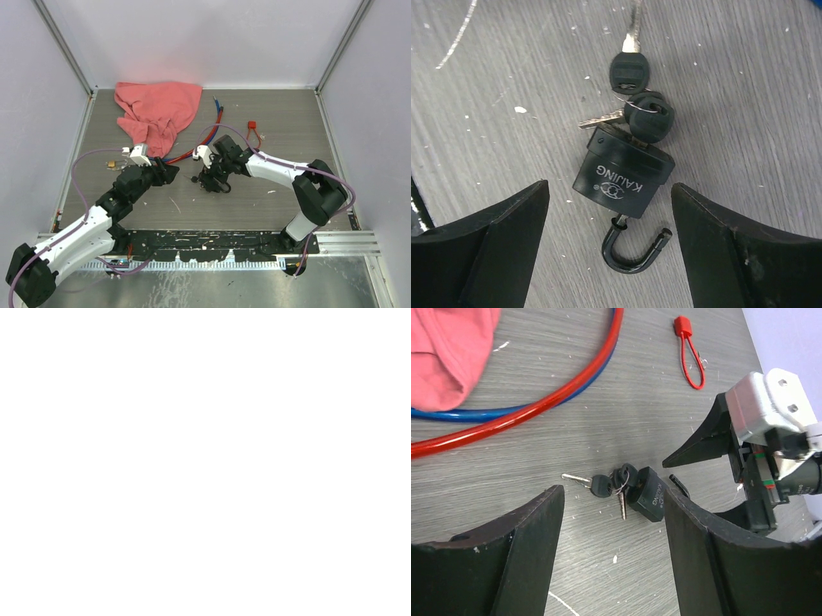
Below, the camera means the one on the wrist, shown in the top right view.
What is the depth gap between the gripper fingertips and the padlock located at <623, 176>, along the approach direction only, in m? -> 0.01 meters
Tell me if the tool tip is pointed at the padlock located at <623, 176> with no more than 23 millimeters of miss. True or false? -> true
